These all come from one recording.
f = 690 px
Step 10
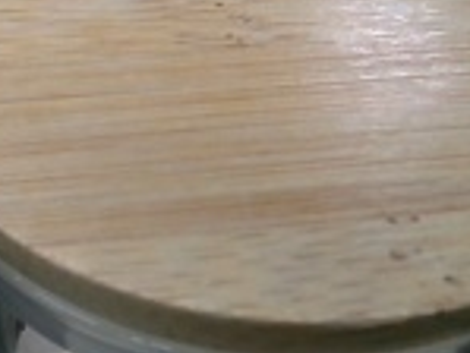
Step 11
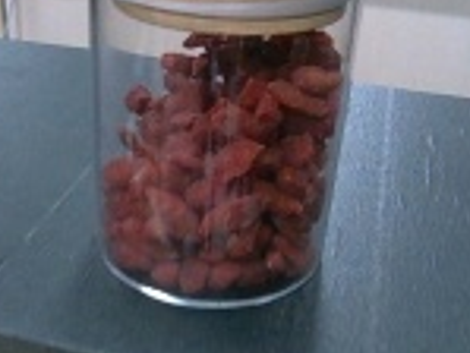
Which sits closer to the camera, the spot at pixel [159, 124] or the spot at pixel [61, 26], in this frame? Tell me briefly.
The spot at pixel [159, 124].

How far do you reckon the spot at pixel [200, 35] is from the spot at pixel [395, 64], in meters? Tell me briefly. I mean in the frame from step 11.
Somewhere around 1.412 metres.

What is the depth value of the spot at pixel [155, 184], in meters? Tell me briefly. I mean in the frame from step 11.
That's 0.169 metres.

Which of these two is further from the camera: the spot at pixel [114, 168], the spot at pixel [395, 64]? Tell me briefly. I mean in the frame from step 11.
Probably the spot at pixel [395, 64].

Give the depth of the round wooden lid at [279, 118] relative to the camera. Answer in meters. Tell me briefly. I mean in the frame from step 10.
Somewhere near 0.066 metres.

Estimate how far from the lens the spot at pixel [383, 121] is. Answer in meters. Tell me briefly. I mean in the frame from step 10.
Approximately 0.067 metres.

